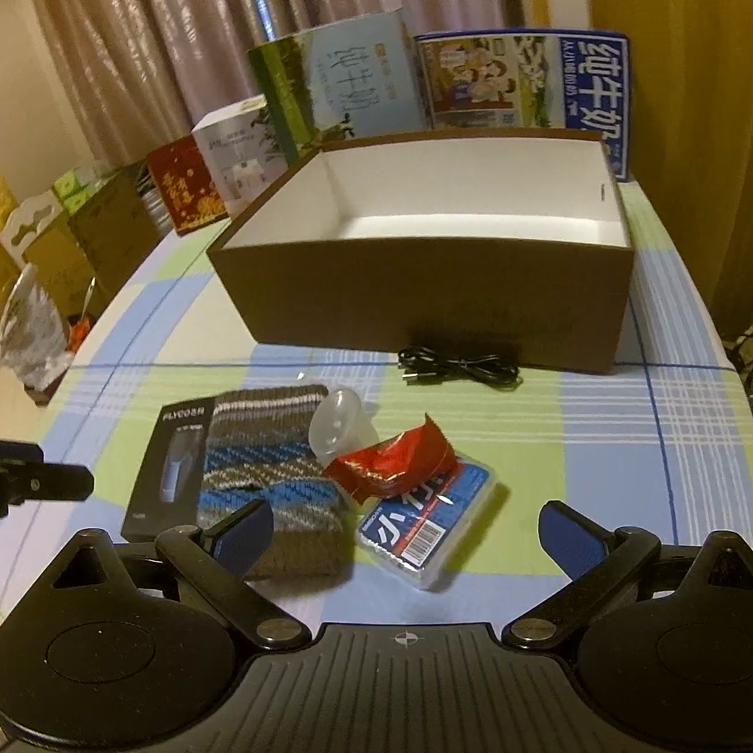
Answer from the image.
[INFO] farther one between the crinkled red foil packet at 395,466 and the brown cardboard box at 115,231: The brown cardboard box.
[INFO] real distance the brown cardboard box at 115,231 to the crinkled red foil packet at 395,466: 1375 mm.
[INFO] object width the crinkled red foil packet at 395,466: 32 mm.
